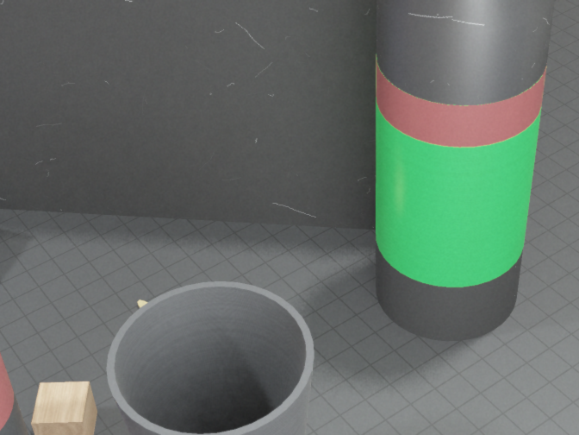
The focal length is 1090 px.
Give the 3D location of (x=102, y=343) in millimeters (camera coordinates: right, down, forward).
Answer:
(-99, 66, 574)

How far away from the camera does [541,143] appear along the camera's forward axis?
67.9 centimetres

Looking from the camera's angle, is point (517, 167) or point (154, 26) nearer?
point (517, 167)

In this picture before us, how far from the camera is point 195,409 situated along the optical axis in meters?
0.481

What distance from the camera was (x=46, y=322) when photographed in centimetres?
58.7

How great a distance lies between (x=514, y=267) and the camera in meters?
0.548

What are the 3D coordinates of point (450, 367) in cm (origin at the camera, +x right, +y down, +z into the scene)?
(8.1, 7.6, 54.9)

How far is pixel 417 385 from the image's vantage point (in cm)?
54.2

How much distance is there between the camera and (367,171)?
599mm

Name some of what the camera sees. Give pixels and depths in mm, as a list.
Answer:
- cube (65, 409): 511 mm

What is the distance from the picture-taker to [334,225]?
24.81 inches

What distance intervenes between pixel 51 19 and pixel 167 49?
0.202 feet

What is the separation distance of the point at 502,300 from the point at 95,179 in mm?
243

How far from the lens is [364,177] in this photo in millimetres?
603

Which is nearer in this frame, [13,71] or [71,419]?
[71,419]

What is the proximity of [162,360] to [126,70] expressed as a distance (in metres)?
0.186

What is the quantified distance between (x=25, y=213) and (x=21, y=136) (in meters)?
0.057
